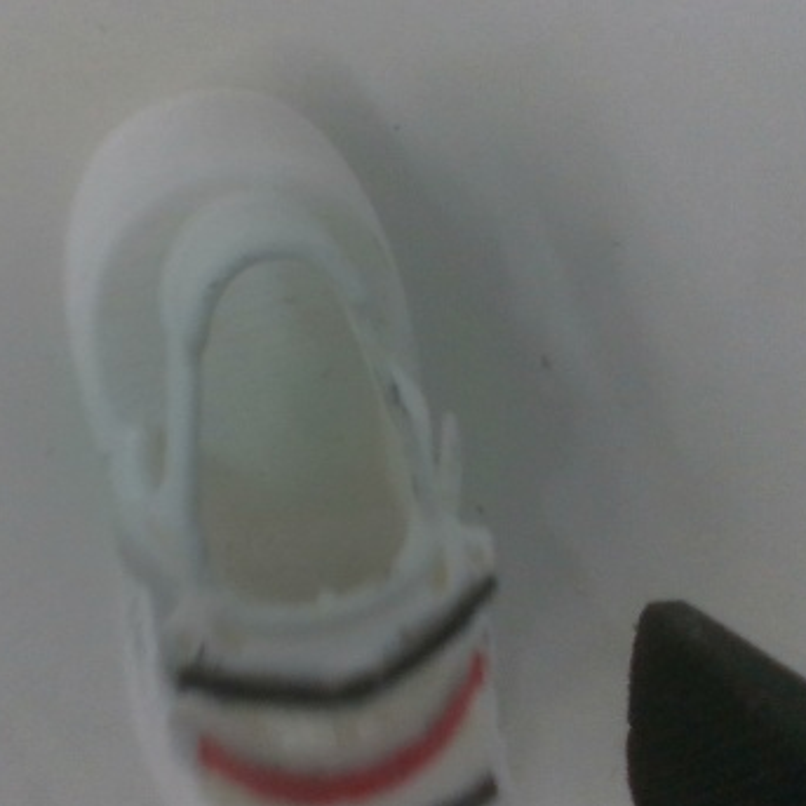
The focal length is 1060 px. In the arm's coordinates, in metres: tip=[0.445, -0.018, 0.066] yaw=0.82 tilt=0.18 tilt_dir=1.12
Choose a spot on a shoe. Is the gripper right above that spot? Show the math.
Shoe: at (285, 466)
Where the gripper would land: (253, 513)
Gap right in the picture ≈ 0.005 m
Gap up in the picture ≈ 0.006 m
Picture right, in the arm's axes = (cos(yaw), sin(yaw)) = (cos(0.82), sin(0.82)) = (0.682, 0.731)
Picture up, in the arm's axes = (-sin(yaw), cos(yaw)) = (-0.731, 0.682)
Move = gap right × picture right + gap up × picture up = 0.005 × (0.682, 0.731) + 0.006 × (-0.731, 0.682) = (-0.001, 0.008) m
Target = tip + move = (0.445, -0.018) + (-0.001, 0.008) = (0.444, -0.010) m
Length of the move = √((-0.001)² + 0.008²) = 0.008 m
Lined up (within 0.02 m)? 0.008 < 0.02, so yes
